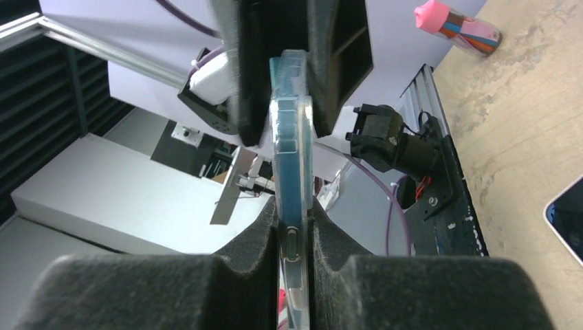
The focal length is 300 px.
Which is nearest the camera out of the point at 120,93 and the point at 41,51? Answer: point at 120,93
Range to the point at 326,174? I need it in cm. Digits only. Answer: 106.1
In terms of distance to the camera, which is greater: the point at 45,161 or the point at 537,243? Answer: point at 45,161
